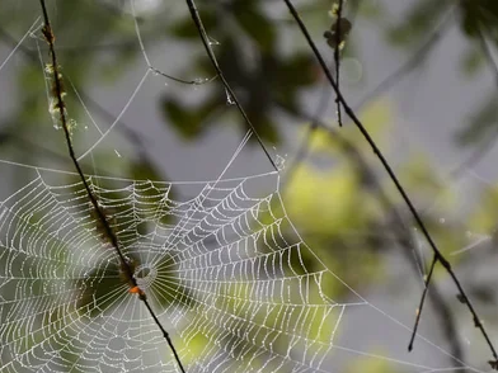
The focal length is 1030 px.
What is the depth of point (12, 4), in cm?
93.2
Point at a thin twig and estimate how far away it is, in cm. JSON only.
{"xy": [422, 301], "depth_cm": 64.3}
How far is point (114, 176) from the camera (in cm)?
95.7
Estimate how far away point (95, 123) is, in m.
0.96
